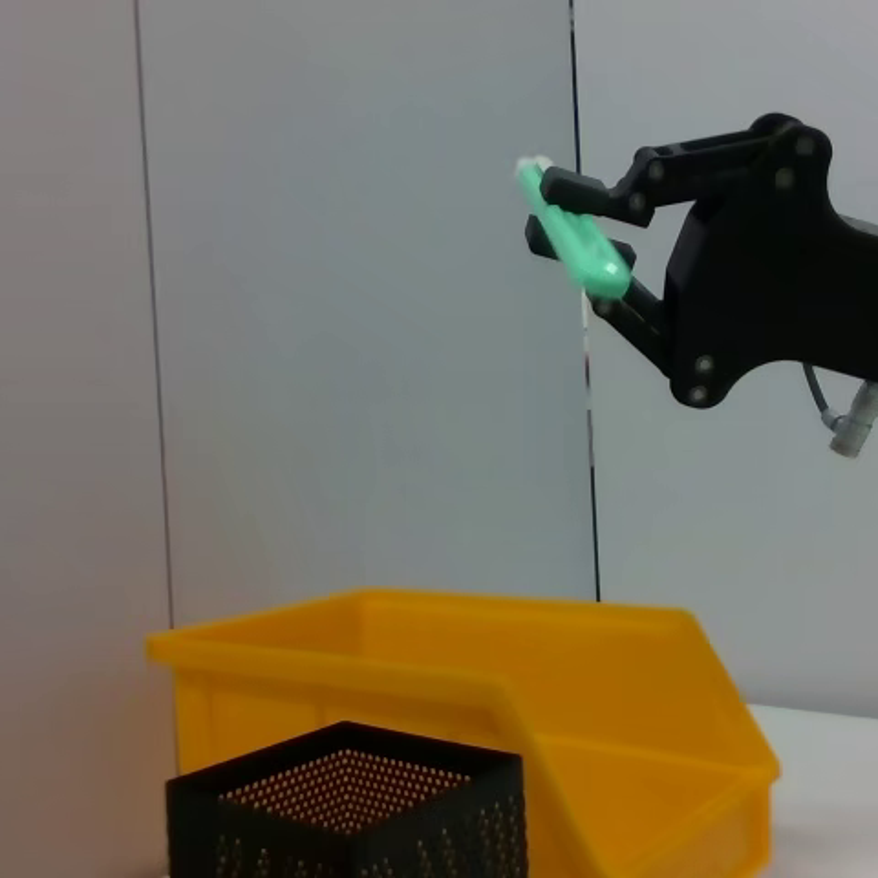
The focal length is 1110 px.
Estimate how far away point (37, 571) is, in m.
0.484
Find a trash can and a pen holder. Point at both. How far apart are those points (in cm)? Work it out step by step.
Trash can: pixel (463, 695), depth ≈ 36.5 cm
Pen holder: pixel (348, 807), depth ≈ 34.8 cm
Gap in the image plane ≈ 4.7 cm
Depth gap = 36.5 - 34.8 = 1.7 cm
Total distance = sqrt(gap in the image plane^2 + depth gap^2) = sqrt(4.7^2 + 1.7^2) = 5.0 cm
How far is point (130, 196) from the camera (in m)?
0.536
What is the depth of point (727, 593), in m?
0.802
